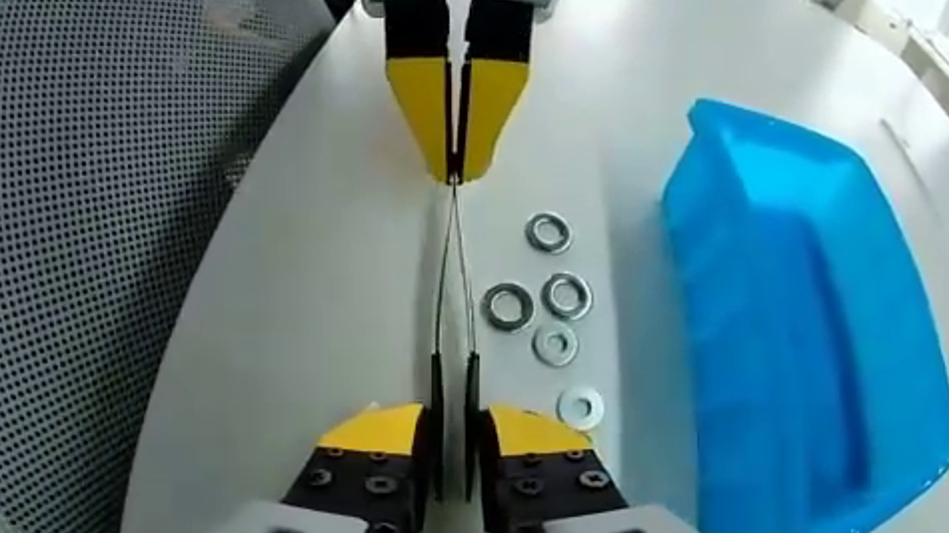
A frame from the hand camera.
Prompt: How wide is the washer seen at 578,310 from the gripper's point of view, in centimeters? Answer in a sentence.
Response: The real width of the washer seen at 578,310 is roughly 1.9 centimeters.

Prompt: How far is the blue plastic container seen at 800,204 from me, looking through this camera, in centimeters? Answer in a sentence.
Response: From where the picture was taken, the blue plastic container seen at 800,204 is about 17.3 centimeters away.

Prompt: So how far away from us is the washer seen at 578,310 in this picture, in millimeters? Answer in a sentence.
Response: The camera sees the washer seen at 578,310 at a depth of 147 millimeters.

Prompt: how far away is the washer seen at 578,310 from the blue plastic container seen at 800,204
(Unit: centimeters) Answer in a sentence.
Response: The blue plastic container seen at 800,204 and the washer seen at 578,310 sit about 14.8 centimeters from each other.

